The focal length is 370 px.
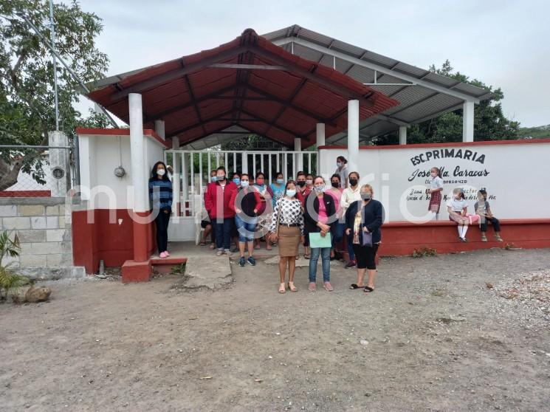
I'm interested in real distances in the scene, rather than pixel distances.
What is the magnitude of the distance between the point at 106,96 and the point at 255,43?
2.57 m

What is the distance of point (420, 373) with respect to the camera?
3244 millimetres

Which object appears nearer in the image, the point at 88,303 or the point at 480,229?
the point at 88,303

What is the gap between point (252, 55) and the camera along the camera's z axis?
6.71 meters

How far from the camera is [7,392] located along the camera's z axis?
307 centimetres

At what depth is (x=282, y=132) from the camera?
12000 millimetres

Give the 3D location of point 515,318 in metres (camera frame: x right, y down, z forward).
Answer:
(2.80, 1.31, 4.37)

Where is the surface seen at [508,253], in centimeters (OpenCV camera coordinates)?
(457, 93, 735)

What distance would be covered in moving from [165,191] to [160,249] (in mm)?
1072

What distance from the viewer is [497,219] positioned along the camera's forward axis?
763 cm

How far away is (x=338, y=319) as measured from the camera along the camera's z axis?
4.49 m

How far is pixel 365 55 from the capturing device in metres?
10.5

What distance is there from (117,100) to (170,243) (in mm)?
3225

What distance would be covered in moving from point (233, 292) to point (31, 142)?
22.6 ft

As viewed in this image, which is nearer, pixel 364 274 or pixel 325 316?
pixel 325 316

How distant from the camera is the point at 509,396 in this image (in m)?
2.89

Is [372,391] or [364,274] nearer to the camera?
[372,391]

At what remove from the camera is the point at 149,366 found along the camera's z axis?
3445 millimetres

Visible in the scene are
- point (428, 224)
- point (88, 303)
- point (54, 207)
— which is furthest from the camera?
point (428, 224)

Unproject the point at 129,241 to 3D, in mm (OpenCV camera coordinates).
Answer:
(-2674, 645, 6895)

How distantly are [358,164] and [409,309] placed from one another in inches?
136

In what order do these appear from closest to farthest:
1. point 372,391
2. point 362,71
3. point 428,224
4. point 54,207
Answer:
point 372,391, point 54,207, point 428,224, point 362,71

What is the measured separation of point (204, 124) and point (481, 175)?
7482 millimetres
